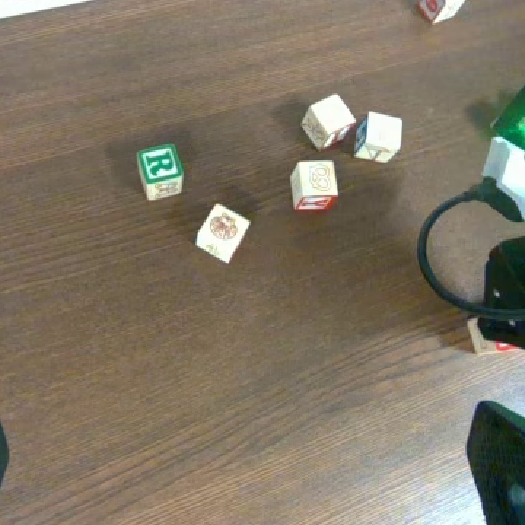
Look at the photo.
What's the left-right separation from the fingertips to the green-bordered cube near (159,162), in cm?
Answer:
About 6.3 cm to the left.
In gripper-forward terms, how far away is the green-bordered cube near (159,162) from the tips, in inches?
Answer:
11.5 in from the fingertips.
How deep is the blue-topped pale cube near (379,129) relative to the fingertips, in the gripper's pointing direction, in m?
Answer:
Around 0.344 m to go.
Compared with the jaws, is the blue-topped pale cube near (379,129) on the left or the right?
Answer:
It's right for the blue-topped pale cube near (379,129).
